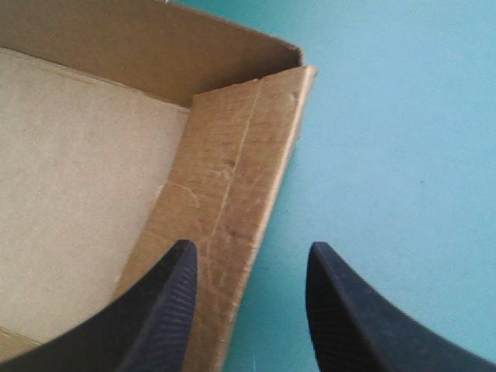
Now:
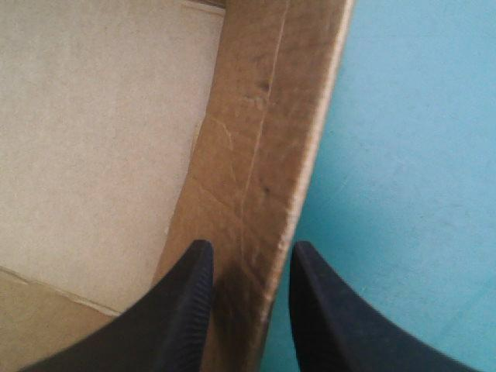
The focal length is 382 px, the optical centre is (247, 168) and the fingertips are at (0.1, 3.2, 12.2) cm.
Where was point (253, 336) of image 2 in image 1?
[223, 333]
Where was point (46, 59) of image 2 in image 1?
[62, 142]
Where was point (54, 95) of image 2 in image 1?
[63, 171]
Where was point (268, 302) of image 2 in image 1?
[235, 308]
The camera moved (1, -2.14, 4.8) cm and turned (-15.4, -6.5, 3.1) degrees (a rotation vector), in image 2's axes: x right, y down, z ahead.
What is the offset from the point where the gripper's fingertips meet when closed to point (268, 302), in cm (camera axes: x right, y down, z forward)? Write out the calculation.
Same point in image 1: (235, 308)
Lens distortion: small
With the camera's turn undone = (235, 308) rotated by (15.4, 6.5, -3.1) degrees = (283, 199)
Parallax in y = 199 - 302 = -103 px
Pixels from centre = 199 - 168 = 31 px
Depth = (focal length × move down - pixels from centre × move ahead) / parallax = (382 × (-2.14) - 31 × 4.8) / (-103) = (-817.48 - 148.8) / (-103) = -966.28 / (-103) = 9.4 cm
Right of the camera = (x - centre x) × depth / focal length = (268 - 247) × 9.4 / 382 = 0.5 cm
Down from the camera = (y - centre y) × depth / focal length = (302 - 168) × 9.4 / 382 = 3.3 cm
From the fingertips = (right, down, depth) - fingertips = (0.5, 3.3, 9.4) - (0.1, 3.2, 12.2) = (0.4, 0.1, -2.8) cm
Between the fingers? maybe
